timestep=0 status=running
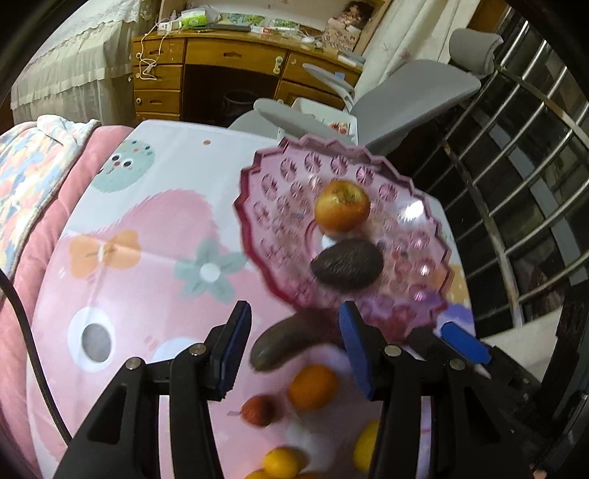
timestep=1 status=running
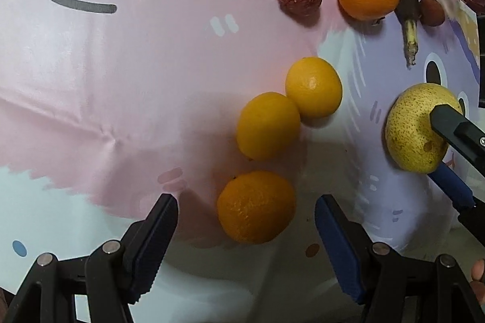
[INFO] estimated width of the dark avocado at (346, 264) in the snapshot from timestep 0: 3 inches
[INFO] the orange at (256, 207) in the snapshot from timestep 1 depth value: 4 inches
